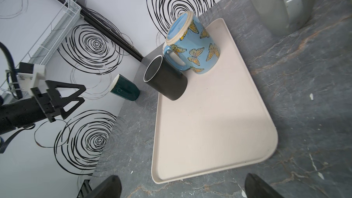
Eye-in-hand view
To aim at the blue butterfly mug near x=194, y=46, must I shift up or down in what my camera sees?
I'd say up.
Is the blue butterfly mug near x=194, y=46 positioned to the left or right of the gripper in this frame?
It's right for the blue butterfly mug near x=194, y=46.
Along the gripper's pointing direction, how far is the fingertip plane from the blue butterfly mug near x=194, y=46?
I'd say 0.248 meters.
